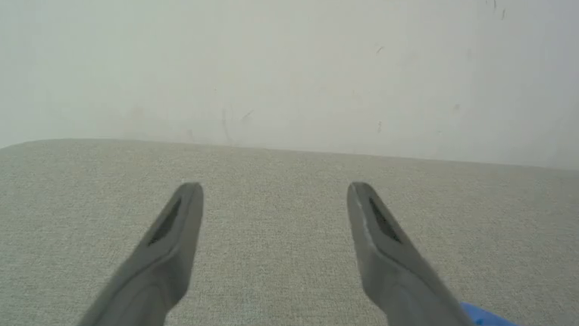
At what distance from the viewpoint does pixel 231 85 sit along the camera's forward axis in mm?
606

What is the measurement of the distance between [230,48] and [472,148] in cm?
47.3

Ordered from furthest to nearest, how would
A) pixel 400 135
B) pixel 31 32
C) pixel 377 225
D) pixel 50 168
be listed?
pixel 400 135
pixel 31 32
pixel 50 168
pixel 377 225

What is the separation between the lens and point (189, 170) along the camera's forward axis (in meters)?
0.414

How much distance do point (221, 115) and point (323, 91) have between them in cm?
17.7

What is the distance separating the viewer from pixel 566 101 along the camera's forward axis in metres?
0.647

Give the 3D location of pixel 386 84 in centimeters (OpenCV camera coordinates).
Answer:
(16.1, -13.1, 61.7)

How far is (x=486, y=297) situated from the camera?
298 millimetres

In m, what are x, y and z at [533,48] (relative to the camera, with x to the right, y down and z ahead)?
(0.400, -0.188, 0.594)

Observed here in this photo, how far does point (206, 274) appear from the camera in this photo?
27.6cm

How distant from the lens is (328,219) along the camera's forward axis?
345 millimetres

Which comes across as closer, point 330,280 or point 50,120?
point 330,280

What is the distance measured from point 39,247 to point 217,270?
146 mm

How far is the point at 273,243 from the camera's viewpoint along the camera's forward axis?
31.2 cm

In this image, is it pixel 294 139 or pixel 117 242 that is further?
pixel 294 139

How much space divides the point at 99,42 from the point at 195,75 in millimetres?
152

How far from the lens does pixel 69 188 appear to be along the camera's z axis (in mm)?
371

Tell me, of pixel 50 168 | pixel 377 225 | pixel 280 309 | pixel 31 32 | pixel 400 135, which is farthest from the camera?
pixel 400 135

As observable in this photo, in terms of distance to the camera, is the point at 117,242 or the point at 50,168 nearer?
the point at 117,242

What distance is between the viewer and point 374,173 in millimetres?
457

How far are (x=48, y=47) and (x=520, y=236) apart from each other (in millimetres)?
675

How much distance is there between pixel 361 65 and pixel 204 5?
26.2 cm

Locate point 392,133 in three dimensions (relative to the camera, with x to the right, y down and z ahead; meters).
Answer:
(0.183, -0.054, 0.666)
